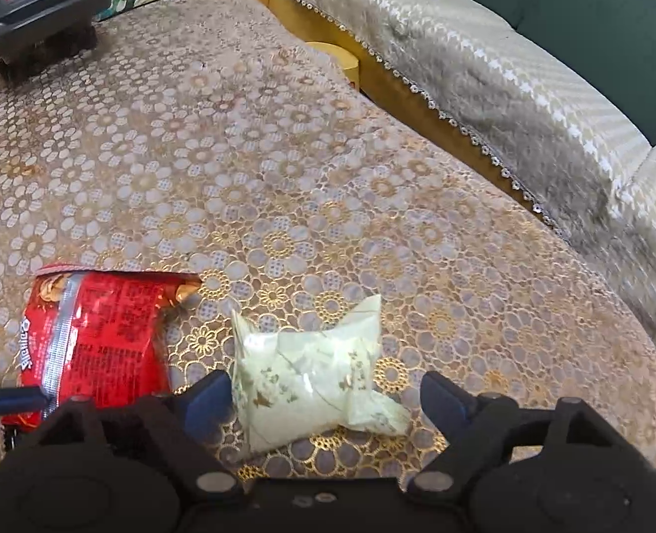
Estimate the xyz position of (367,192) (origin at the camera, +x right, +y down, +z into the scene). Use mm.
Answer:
(27, -51, 250)

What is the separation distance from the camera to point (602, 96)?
794 millimetres

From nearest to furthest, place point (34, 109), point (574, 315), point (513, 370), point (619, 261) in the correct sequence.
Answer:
point (513, 370), point (574, 315), point (34, 109), point (619, 261)

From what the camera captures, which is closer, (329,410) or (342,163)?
(329,410)

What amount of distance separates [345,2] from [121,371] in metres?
1.051

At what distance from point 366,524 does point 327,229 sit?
19.1 centimetres

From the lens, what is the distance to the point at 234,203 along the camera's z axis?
22.5 centimetres

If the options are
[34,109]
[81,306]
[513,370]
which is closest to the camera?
[81,306]

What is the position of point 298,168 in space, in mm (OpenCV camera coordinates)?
(-21, -68, 250)

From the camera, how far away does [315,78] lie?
1.074 feet

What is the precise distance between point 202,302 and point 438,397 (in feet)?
0.421

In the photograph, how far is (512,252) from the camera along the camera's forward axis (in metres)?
0.247

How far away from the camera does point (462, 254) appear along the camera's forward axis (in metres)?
0.236

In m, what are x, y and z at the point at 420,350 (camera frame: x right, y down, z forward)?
(0.050, 0.045, 0.192)

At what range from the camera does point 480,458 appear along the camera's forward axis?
0.202 ft

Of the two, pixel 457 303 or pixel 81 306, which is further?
pixel 457 303

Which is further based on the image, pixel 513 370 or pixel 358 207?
pixel 358 207

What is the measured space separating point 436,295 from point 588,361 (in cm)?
13.0

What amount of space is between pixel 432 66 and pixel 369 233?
2.309 ft

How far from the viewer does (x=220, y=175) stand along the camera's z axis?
235mm

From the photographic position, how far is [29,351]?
124mm

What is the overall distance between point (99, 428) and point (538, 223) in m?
0.319

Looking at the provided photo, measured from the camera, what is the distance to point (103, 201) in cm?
20.9
